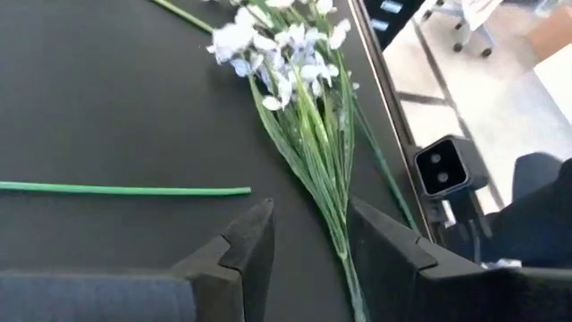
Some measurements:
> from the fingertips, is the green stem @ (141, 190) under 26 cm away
yes
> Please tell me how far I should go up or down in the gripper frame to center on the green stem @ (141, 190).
2.3 cm down
